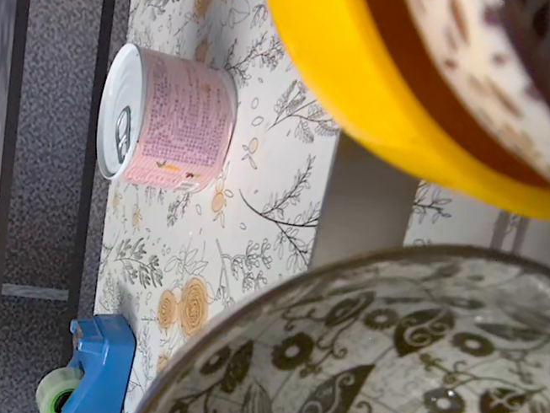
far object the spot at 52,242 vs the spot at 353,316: The spot at 52,242
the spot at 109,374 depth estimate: 16.8 inches
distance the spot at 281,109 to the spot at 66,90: 13.3 inches
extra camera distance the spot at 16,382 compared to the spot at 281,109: 8.6 inches
